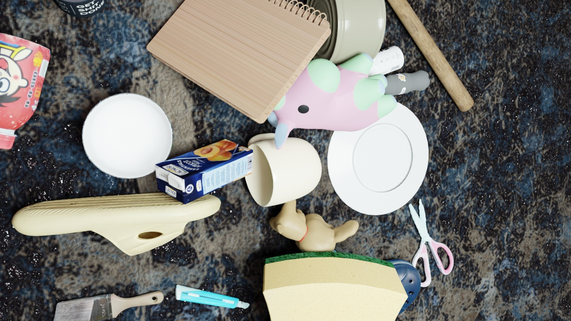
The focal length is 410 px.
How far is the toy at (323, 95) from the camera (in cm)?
61.8
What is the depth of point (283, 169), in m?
0.583
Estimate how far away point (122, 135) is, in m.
0.531
